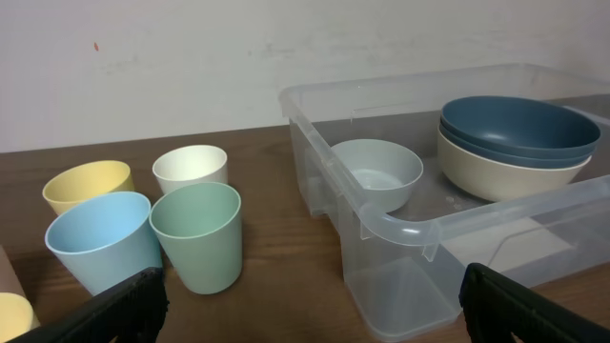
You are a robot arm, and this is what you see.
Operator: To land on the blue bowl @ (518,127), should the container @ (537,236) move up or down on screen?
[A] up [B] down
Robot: [A]
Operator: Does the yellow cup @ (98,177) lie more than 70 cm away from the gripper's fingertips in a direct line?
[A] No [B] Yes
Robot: [A]
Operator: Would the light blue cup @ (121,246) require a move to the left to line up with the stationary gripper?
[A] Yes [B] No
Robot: [B]
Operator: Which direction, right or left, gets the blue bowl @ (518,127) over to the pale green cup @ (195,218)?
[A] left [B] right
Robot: [A]
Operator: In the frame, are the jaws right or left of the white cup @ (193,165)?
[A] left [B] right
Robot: [B]
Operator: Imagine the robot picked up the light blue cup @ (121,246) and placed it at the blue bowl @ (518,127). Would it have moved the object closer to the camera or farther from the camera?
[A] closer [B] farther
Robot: [B]
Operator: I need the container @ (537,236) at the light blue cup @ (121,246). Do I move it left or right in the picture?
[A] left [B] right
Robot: [A]
